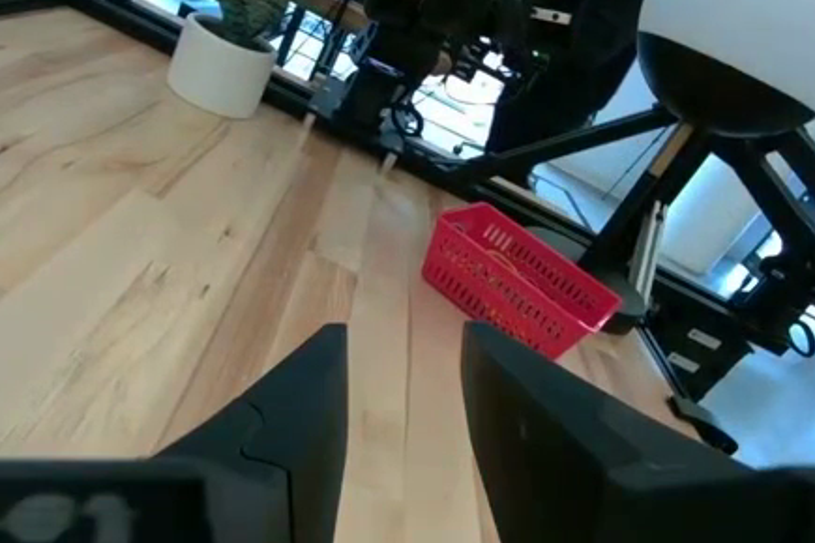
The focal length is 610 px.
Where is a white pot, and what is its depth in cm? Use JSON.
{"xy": [222, 72], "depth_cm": 60.5}
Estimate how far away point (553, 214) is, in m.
0.810
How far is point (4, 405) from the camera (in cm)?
24.8
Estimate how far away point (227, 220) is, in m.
0.457
